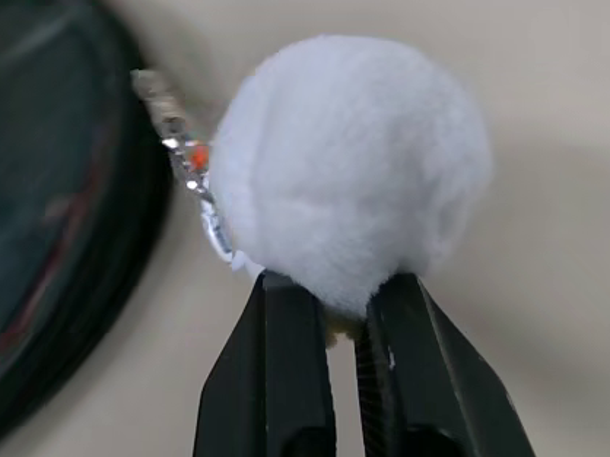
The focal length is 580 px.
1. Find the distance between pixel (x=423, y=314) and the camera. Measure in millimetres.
~71 millimetres
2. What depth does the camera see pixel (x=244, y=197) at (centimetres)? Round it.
~8 centimetres
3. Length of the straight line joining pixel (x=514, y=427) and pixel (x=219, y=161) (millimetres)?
~51 millimetres
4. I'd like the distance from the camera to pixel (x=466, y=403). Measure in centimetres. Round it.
~7 centimetres
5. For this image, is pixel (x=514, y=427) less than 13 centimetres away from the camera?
yep
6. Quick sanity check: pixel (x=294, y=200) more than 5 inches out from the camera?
nope
